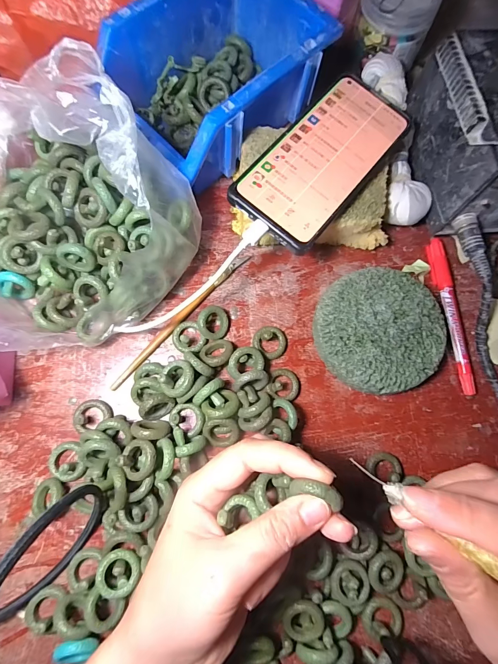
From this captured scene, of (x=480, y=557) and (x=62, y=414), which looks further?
(x=62, y=414)

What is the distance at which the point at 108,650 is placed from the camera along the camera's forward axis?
0.16m

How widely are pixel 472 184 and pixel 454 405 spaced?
0.17 meters

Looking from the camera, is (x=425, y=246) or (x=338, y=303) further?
(x=425, y=246)

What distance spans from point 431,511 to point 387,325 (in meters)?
0.15

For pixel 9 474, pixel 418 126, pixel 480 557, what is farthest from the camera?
pixel 418 126

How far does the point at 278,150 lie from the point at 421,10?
0.19m

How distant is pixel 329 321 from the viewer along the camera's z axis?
0.26 metres

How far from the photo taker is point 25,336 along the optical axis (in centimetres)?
21.8

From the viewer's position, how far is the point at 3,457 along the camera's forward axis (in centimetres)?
24.5

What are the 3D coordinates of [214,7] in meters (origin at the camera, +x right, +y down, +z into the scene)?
(-0.030, -0.284, 0.286)

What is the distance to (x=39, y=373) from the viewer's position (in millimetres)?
260

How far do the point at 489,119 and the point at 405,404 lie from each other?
0.723ft

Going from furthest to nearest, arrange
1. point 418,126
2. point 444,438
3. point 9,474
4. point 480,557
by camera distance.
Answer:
1. point 418,126
2. point 444,438
3. point 9,474
4. point 480,557

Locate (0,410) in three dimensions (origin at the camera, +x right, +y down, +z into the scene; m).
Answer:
(-0.192, 0.060, 0.252)

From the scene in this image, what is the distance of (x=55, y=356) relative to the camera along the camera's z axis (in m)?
0.26

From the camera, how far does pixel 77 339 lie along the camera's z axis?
24.6cm

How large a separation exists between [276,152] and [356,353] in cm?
16.8

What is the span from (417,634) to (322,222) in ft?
1.01

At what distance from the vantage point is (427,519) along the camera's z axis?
137mm

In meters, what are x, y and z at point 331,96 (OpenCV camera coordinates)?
(0.068, -0.196, 0.272)

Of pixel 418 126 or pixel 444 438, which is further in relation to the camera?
pixel 418 126

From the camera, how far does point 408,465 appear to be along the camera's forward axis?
262 millimetres
